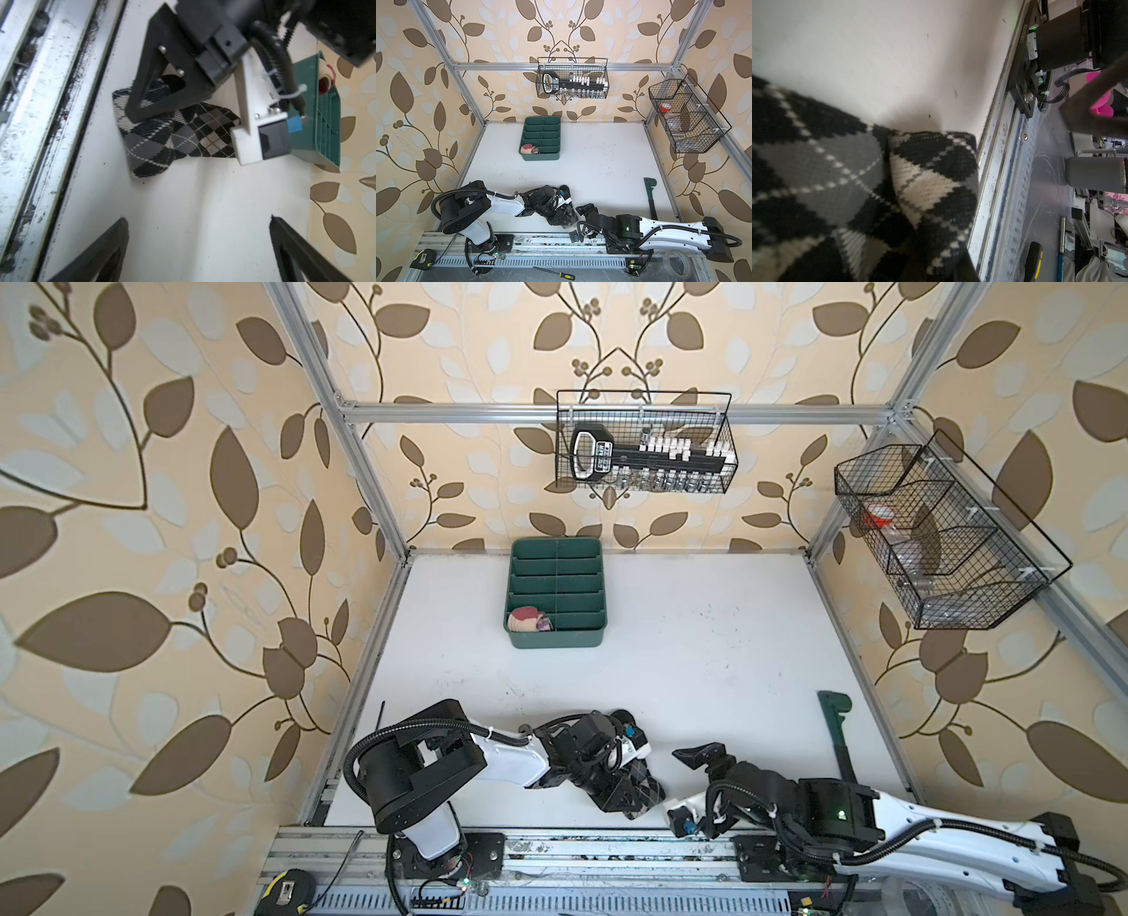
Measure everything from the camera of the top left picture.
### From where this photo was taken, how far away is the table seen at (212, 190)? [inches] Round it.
Around 10 inches

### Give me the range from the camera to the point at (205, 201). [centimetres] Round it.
Around 23 centimetres

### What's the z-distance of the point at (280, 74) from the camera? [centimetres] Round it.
Around 11 centimetres

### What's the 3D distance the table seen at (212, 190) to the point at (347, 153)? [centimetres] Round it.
Around 60 centimetres

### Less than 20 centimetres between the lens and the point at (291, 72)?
Yes

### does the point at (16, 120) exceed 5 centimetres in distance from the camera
Yes

